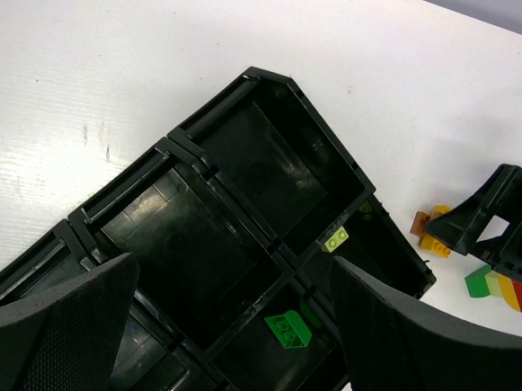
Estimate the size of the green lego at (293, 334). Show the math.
True size ≈ 4.5 cm
Edges: (280, 315), (303, 347)
Size in the image = √((303 − 280)² + (347 − 315)²) = 39 px
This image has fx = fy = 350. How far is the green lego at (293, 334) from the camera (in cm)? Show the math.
Depth = focal length × true size / size in the image = 350 × 4.5 / 39 = 40.4 cm
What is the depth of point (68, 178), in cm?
35.0
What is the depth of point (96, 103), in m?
0.356
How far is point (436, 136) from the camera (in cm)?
48.8
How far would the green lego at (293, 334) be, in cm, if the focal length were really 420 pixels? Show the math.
Depth = focal length × true size / size in the image = 420 × 4.5 / 39 = 48.5 cm
